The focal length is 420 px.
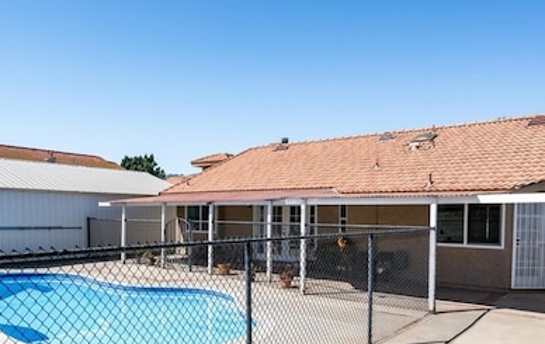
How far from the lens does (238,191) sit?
15965mm

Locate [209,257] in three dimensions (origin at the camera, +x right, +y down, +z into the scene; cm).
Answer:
(-193, 263, 1260)

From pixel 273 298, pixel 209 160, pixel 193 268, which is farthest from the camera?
pixel 209 160

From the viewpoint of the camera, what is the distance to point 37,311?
33.6 ft

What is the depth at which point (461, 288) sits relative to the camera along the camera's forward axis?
11.9m

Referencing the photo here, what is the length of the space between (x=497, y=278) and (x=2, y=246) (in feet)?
57.8

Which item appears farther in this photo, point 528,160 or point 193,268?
point 193,268

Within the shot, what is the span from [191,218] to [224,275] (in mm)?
7612

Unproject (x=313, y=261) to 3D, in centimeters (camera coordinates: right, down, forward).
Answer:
(136, 308, 1431)

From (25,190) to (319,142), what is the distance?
12.7m

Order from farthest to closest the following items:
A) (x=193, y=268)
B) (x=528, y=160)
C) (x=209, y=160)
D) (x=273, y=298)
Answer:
1. (x=209, y=160)
2. (x=193, y=268)
3. (x=528, y=160)
4. (x=273, y=298)

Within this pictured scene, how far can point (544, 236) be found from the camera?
454 inches

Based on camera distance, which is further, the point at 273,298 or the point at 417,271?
the point at 417,271

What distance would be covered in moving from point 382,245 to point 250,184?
565 centimetres

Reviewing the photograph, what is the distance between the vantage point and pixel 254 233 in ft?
53.3

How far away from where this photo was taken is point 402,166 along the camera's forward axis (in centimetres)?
1416

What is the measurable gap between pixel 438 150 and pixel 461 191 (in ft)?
12.5

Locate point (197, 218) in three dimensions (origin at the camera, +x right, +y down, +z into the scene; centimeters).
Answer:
(-366, 226, 2001)

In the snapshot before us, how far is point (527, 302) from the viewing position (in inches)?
401

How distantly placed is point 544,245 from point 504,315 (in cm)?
357

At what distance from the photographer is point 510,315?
352 inches

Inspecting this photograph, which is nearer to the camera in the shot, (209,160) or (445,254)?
(445,254)

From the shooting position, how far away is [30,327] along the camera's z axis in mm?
8469
